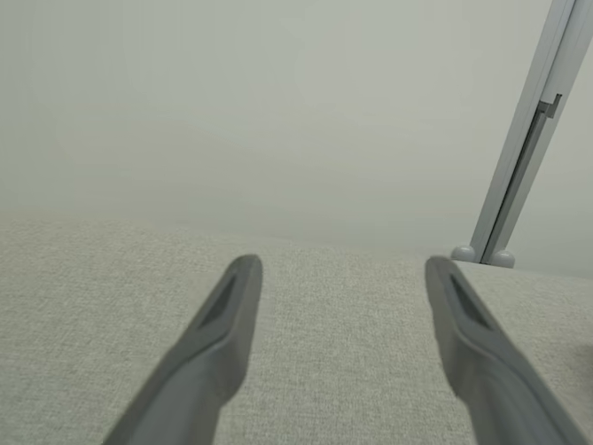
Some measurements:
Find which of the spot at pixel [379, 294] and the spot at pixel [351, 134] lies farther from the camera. the spot at pixel [351, 134]
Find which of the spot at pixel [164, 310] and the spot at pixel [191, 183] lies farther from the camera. the spot at pixel [191, 183]
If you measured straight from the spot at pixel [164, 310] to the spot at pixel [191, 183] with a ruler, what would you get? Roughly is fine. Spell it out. four hundred thirty-four millimetres
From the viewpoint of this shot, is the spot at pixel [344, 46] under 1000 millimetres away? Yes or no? yes
